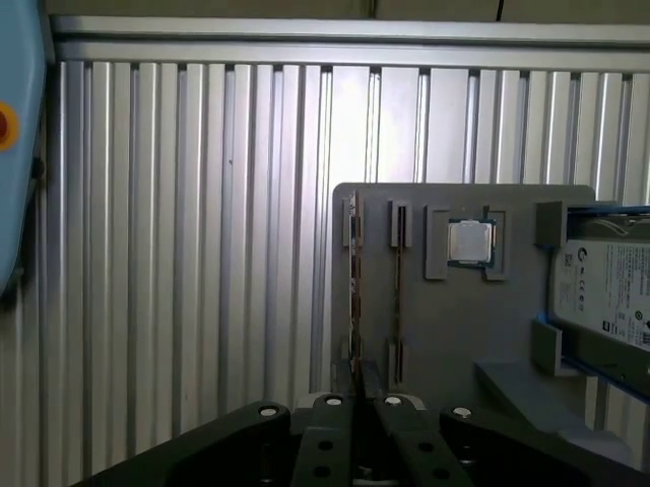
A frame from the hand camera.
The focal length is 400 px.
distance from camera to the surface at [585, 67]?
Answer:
0.311 m from the camera.
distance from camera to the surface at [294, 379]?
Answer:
0.335 m from the camera.
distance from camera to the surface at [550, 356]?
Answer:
0.290 m from the camera.
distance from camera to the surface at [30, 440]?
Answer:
0.349 m from the camera.
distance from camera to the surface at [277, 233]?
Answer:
0.328 m from the camera.
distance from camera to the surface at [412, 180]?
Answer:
0.320 m from the camera.
